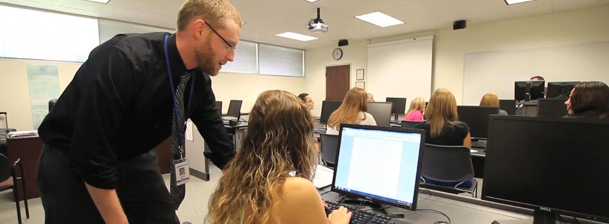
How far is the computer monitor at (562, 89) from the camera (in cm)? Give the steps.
Edge pixels: (547, 82), (580, 82)
Real span ≈ 37.9 cm
Span in pixels = 580 - 547 = 33 px
Focal length ≈ 290 px
Depth = focal length * real span / span in pixels = 290 * 37.9 / 33 = 333.1 cm
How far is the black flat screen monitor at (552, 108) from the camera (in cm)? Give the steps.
Edge pixels: (537, 107), (566, 108)
Real span ≈ 29.0 cm
Span in pixels = sqrt((566 - 537)^2 + (108 - 107)^2) = 29 px
Depth = focal length * real span / span in pixels = 290 * 29.0 / 29 = 290.0 cm
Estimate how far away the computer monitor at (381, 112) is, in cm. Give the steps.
Edge pixels: (366, 111), (391, 111)
Real span ≈ 28.7 cm
Span in pixels = 391 - 366 = 25 px
Depth = focal length * real span / span in pixels = 290 * 28.7 / 25 = 332.9 cm
